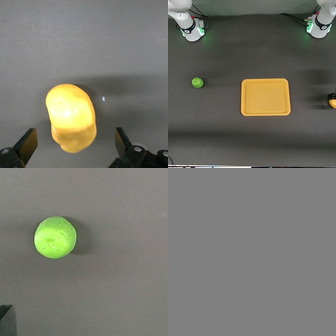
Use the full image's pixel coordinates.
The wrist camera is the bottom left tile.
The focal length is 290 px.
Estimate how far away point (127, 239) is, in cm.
57.6
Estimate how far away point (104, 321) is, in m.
0.624
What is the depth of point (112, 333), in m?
0.631
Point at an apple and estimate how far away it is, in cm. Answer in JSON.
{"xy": [55, 238], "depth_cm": 51.0}
